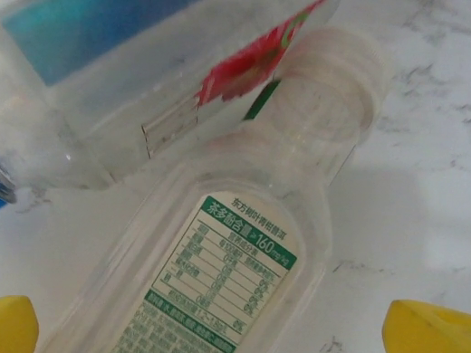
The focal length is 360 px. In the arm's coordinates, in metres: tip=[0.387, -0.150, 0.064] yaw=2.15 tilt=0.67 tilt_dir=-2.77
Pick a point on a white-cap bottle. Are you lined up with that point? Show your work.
White-cap bottle: pixel (225, 263)
Where the gripper would land if lowered vertically: (209, 317)
Gap right in the picture ≈ 0.003 m
Gap up in the picture ≈ 0.014 m
Picture right, in the arm's axes = (cos(yaw), sin(yaw)) = (cos(2.15), sin(2.15)) = (-0.547, 0.837)
Picture up, in the arm's axes = (-sin(yaw), cos(yaw)) = (-0.837, -0.547)
Move = gap right * picture right + gap up * picture up = 0.003 * (-0.547, 0.837) + 0.014 * (-0.837, -0.547) = (-0.013, -0.005) m
Target = tip + move = (0.387, -0.150) + (-0.013, -0.005) = (0.374, -0.155) m
Distance to move = sqrt((-0.013)^2 + (-0.005)^2) = 0.014 m
Lined up (within 0.02 m)? 0.014 < 0.02, so yes
